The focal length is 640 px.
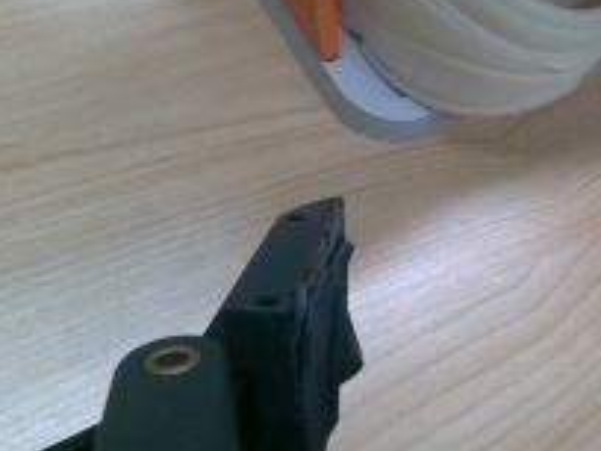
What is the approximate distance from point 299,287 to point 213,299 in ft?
0.352

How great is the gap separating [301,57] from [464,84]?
58 millimetres

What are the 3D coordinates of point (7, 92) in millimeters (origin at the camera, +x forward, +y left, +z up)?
(203, 82, 38)

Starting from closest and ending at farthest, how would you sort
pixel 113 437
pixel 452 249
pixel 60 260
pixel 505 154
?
pixel 113 437, pixel 60 260, pixel 452 249, pixel 505 154

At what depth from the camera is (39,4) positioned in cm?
21.8

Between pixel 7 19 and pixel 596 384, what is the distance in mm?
216

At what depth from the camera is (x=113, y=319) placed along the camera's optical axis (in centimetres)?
17.9

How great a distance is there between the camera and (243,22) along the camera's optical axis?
0.755ft

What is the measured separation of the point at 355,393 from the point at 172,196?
0.078 metres

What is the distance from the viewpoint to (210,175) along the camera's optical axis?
202 millimetres

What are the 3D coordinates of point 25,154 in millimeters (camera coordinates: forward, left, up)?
(195, 74, 19)

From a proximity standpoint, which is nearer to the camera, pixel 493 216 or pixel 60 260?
pixel 60 260

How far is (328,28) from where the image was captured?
0.208 meters

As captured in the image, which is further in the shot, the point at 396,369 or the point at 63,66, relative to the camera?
the point at 63,66

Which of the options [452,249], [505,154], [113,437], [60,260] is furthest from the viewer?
[505,154]

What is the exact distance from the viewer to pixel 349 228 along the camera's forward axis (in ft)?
0.666

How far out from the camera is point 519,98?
19.8cm

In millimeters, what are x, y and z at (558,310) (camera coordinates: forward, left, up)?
(203, -86, -29)

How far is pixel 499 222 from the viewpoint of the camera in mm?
214

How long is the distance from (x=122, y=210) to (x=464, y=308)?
0.105 m

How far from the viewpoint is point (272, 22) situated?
9.11 inches

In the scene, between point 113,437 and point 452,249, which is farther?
point 452,249
